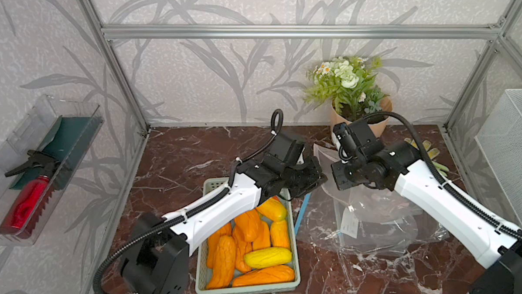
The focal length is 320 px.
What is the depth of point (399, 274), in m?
0.873
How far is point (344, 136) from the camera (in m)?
0.633
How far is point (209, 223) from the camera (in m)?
0.508
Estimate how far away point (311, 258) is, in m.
0.902
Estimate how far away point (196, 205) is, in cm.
52.5
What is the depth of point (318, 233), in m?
0.951
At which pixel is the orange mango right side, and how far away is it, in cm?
(280, 229), 90.7 cm
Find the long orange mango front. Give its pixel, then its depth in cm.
(269, 274), 82.0 cm
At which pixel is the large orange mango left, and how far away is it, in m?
(224, 261), 0.809 m
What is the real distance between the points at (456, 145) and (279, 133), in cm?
88.0
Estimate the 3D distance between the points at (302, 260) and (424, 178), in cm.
48.8
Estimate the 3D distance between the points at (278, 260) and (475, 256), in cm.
47.5
